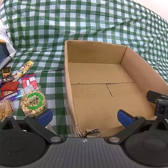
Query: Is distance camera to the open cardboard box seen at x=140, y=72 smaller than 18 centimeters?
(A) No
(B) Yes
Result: (A)
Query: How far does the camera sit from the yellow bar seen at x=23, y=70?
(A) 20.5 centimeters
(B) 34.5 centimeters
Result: (B)
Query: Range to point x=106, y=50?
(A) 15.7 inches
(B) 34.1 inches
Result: (A)
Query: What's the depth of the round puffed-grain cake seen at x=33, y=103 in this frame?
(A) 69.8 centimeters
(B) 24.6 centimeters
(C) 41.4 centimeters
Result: (B)
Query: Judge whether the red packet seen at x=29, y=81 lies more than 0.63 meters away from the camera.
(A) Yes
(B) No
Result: (B)
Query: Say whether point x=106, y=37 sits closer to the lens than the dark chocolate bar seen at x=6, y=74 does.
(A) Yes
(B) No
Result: (B)
